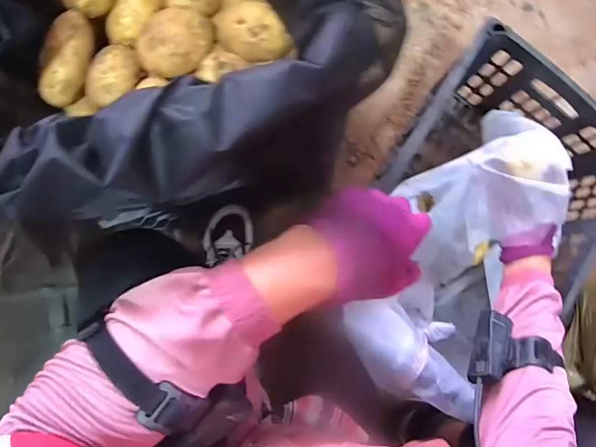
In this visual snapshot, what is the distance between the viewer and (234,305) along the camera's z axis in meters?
0.267

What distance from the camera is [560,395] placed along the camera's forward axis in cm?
33.7

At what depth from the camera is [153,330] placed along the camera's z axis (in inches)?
10.06

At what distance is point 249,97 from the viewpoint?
0.253 meters

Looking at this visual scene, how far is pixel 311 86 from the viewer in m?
0.249

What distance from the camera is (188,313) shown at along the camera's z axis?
26.1cm

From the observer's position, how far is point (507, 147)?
0.487 metres

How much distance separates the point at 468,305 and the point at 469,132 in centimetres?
33.4

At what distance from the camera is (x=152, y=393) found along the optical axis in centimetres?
25.6

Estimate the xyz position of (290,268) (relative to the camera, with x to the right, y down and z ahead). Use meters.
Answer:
(-0.005, 0.028, 0.277)

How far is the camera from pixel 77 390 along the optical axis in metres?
0.242

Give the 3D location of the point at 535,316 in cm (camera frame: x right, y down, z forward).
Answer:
(24.5, 9.7, 40.0)

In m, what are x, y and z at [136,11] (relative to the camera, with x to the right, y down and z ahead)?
(-0.188, -0.241, 0.436)
